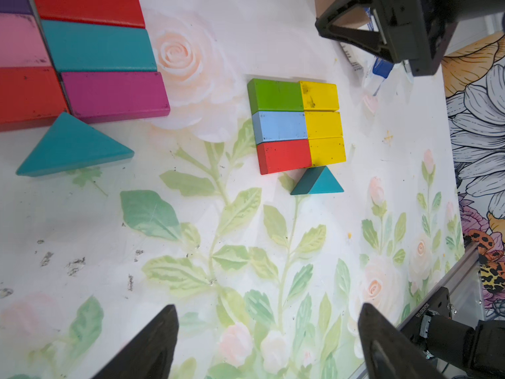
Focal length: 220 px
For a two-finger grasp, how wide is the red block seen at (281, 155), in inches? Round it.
1 inch.
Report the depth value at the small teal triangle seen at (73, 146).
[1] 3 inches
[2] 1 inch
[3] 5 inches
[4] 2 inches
3
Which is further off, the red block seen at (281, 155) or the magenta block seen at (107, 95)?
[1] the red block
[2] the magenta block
1
